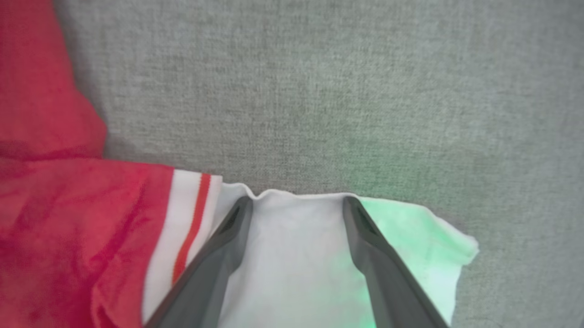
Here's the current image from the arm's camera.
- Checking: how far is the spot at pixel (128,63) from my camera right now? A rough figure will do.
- 4 inches
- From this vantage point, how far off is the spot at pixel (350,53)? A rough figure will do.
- 4 inches
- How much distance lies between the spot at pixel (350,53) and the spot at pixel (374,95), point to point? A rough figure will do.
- 1 inch
